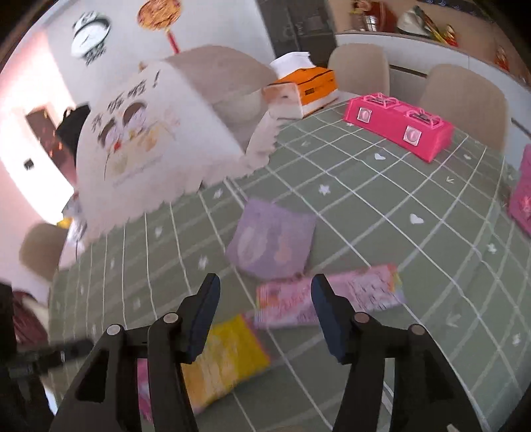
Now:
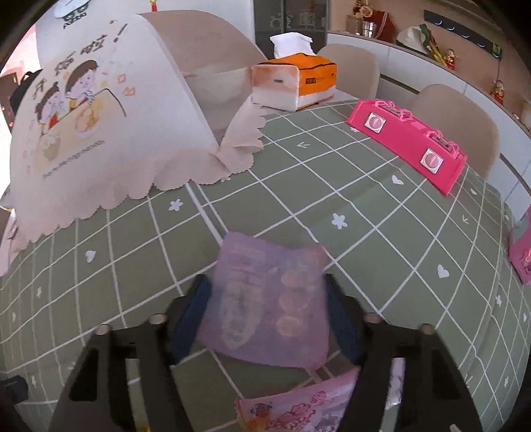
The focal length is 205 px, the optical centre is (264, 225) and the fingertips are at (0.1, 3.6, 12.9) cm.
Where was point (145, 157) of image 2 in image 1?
[194, 165]
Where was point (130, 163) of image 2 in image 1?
[183, 170]
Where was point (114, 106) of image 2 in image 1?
[165, 133]
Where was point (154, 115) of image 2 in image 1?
[196, 137]
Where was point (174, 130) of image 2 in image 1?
[212, 145]
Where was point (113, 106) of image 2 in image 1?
[165, 134]
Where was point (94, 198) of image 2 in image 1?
[158, 195]
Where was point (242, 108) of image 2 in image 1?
[261, 122]
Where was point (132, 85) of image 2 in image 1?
[177, 118]
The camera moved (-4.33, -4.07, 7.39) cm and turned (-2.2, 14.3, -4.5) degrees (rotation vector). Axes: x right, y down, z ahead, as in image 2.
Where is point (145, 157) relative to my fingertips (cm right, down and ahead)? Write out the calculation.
Same point in image 1: (194, 165)
Lens distortion: too large to triangulate
Depth by eye ≈ 17.3 cm
Right of the camera ≈ -12.0 cm
Down from the camera ≈ -6.8 cm
From the fingertips = (right, down, depth) - fingertips = (-12.0, -6.8, 17.3) - (0.1, 3.6, 12.9) = (-12.1, -10.4, 4.4) cm
Would closing now pinch that exact spot? no
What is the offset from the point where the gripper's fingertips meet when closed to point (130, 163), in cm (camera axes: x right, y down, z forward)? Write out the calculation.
Same point in image 1: (183, 170)
Lens distortion: too large to triangulate
Depth by eye ≈ 17.0 cm
Right of the camera ≈ -13.8 cm
Down from the camera ≈ -6.3 cm
From the fingertips = (right, down, depth) - fingertips = (-13.8, -6.3, 17.0) - (0.1, 3.6, 12.9) = (-13.9, -9.9, 4.1) cm
Would closing now pinch that exact spot? no
